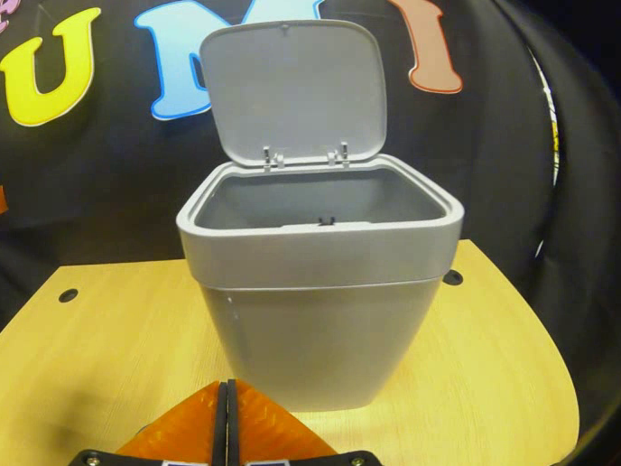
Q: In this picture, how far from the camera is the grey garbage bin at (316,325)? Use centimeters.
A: Approx. 20.6 cm.
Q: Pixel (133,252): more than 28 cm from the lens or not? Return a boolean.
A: True
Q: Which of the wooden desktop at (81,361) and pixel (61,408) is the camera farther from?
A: The wooden desktop at (81,361).
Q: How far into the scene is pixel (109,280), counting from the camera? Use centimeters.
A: Approx. 53.9 cm.
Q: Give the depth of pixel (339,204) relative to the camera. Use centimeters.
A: Approx. 35.8 cm.
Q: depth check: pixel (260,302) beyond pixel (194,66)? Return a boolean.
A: False
